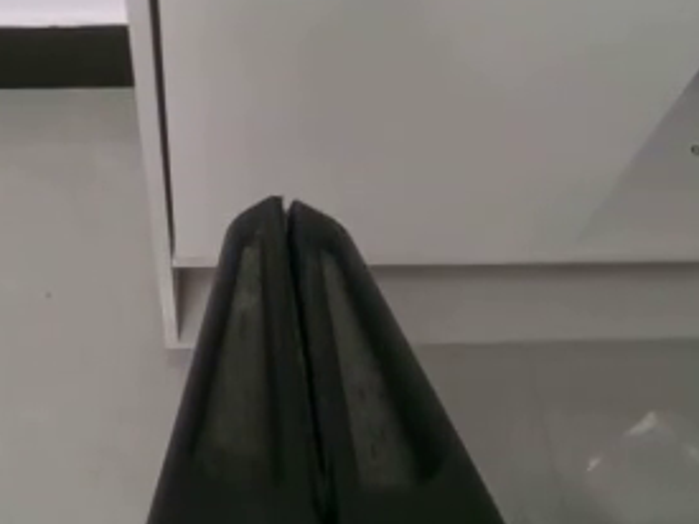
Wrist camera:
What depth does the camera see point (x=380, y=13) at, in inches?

14.0in

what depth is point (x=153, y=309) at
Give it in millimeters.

654mm

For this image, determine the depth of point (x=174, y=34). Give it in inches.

13.7in

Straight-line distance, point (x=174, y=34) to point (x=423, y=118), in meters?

0.136m

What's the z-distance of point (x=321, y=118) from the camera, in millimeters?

412mm

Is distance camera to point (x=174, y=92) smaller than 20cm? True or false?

false

